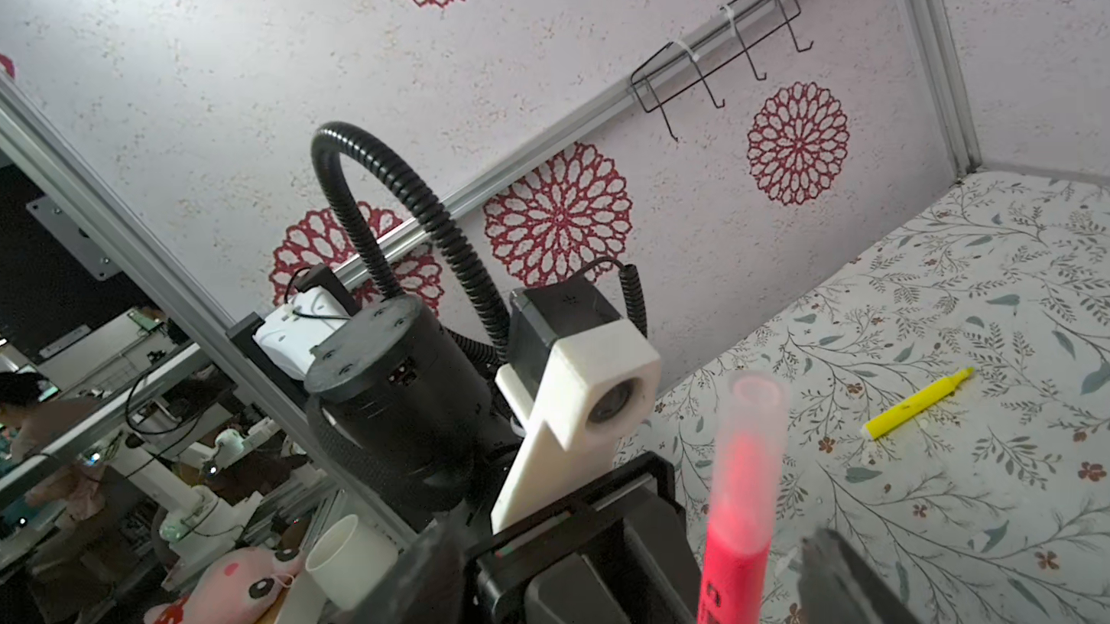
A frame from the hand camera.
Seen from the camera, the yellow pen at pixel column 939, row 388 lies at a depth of 50.1 cm.
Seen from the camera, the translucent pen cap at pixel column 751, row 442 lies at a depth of 10.8 cm.
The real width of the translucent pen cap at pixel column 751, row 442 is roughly 1.4 cm.
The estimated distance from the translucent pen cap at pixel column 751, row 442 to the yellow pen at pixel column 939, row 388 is 48.6 cm.
